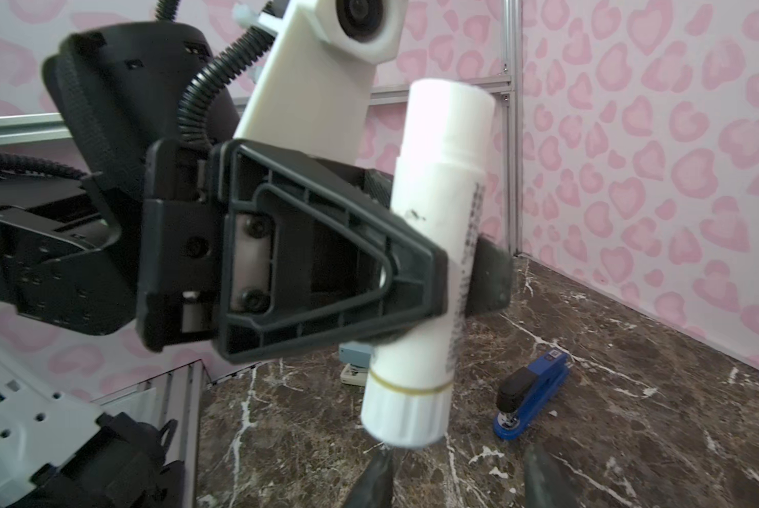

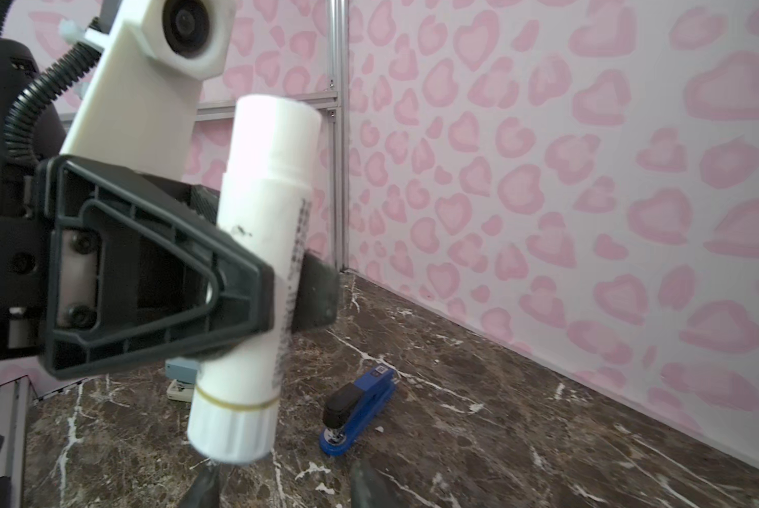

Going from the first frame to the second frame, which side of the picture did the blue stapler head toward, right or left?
left
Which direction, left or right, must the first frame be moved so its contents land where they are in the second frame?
left
